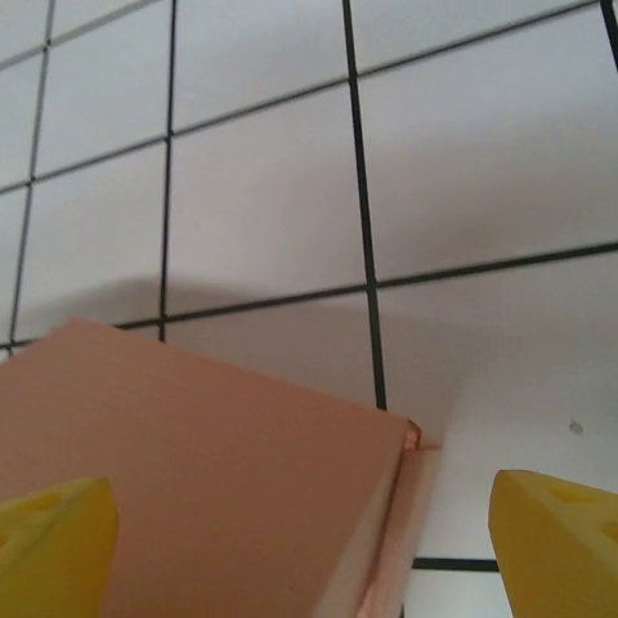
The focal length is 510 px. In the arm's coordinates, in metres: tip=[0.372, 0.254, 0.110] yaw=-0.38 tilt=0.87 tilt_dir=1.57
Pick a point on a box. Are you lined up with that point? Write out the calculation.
Box: pixel (273, 496)
Where the gripper would land, going straight down: (365, 496)
Gap right in the image ~ -0.022 m
Gap up in the image ~ 0.000 m
Image right, in the arm's axes = (cos(yaw), sin(yaw)) = (cos(-0.38), sin(-0.38)) = (0.929, -0.371)
Image up, in the arm's axes = (-sin(yaw), cos(yaw)) = (0.371, 0.929)
Move = gap right * image right + gap up * image up = -0.022 * (0.929, -0.371) + 0.000 * (0.371, 0.929) = (-0.020, 0.008) m
Goal = tip + move = (0.372, 0.254) + (-0.020, 0.008) = (0.352, 0.262) m
Length of the move = sqrt((-0.020)**2 + 0.008**2) = 0.022 m
Lined up (within 0.02 m)? 0.022 >= 0.02, so no
